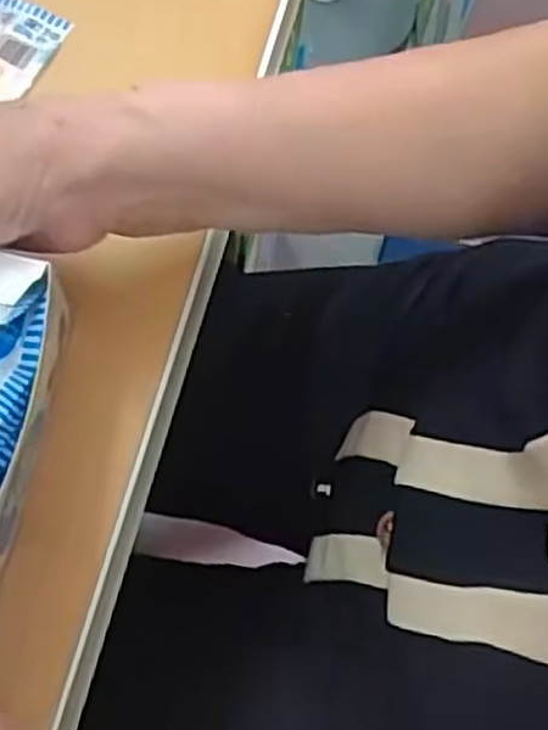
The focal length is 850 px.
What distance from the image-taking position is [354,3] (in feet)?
4.009

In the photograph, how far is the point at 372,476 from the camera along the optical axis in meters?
0.426

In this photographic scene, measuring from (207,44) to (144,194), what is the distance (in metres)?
0.192

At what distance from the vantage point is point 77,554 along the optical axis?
0.360m

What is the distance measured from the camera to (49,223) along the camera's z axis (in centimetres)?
30.8

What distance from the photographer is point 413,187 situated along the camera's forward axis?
344 mm

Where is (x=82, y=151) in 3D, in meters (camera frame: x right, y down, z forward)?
(-0.067, -0.075, 0.290)

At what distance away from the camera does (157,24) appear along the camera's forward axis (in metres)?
0.459

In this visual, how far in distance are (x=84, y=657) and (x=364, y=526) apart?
0.139 m

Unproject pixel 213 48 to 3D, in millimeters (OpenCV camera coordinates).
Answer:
(-35, -181, 466)

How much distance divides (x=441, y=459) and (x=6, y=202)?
0.656ft

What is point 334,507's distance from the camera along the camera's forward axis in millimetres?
451

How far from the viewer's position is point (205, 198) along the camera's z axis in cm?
32.9

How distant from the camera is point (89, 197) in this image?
0.305m

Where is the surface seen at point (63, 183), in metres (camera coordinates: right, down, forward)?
(-0.074, -0.064, 0.294)

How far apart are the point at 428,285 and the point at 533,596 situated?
0.834 feet
